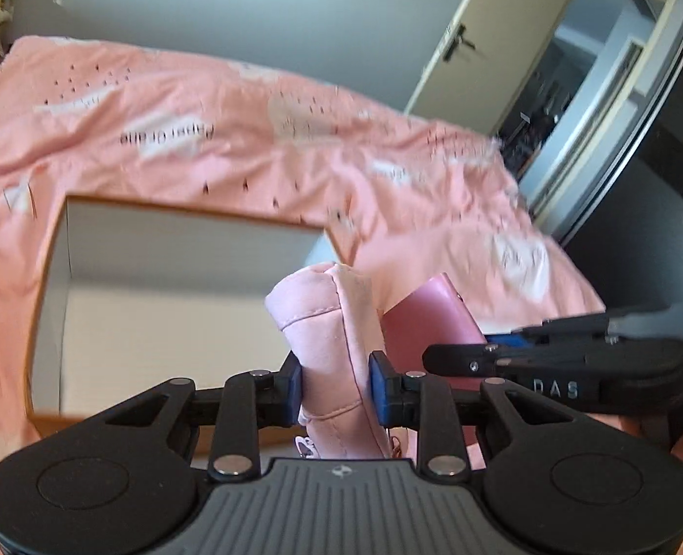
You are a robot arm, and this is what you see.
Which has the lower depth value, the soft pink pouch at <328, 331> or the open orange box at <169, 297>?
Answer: the soft pink pouch
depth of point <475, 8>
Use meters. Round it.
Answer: 1.55 meters
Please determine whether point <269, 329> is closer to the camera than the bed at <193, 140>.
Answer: yes
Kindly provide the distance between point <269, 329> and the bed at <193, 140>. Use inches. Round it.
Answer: 15 inches
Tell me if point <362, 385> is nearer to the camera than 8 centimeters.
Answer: no
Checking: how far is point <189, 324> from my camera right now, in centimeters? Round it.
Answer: 38 centimeters
